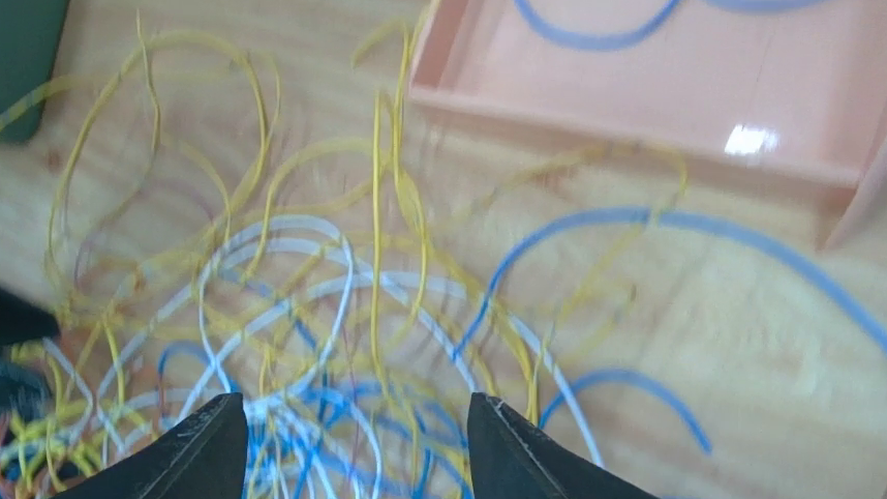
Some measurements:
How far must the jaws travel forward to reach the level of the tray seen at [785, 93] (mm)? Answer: ~144 millimeters
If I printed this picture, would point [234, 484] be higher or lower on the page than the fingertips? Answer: lower
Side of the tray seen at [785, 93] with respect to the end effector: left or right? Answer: right
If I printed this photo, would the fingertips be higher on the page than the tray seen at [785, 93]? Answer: no
